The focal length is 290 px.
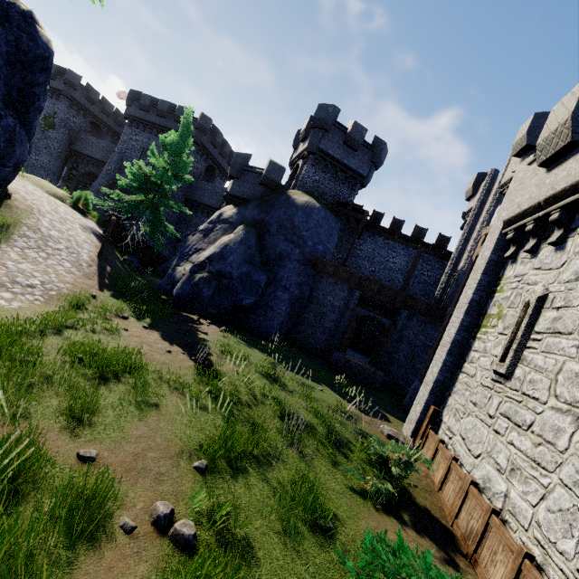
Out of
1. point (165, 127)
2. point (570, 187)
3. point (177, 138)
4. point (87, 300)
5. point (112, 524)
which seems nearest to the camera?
point (112, 524)

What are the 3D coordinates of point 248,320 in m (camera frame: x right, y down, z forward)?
(-2.40, 1.82, 16.88)

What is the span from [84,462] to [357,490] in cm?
527

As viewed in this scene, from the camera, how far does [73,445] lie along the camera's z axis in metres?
4.36

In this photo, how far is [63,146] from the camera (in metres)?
38.8

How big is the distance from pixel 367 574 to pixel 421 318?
15.6 meters

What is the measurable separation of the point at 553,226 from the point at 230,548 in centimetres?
1038

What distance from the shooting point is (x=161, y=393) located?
676 cm

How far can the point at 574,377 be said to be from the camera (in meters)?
5.30

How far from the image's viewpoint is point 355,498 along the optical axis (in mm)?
6020

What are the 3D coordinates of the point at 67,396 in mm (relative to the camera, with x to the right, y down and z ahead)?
(-4094, 1976, 5336)

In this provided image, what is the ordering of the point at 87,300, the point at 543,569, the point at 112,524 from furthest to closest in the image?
the point at 87,300 → the point at 543,569 → the point at 112,524

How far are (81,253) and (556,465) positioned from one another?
17.0m

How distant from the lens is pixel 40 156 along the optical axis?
122ft

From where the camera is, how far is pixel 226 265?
16.8 meters

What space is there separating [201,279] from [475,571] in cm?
1507

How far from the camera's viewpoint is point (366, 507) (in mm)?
5863

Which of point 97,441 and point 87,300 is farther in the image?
point 87,300

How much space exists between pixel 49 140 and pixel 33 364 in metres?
46.3

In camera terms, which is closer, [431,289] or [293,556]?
[293,556]

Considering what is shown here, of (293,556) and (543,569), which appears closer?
(293,556)

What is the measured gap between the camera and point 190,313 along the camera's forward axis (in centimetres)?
1536

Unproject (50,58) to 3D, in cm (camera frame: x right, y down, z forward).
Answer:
(-936, -904, 1132)
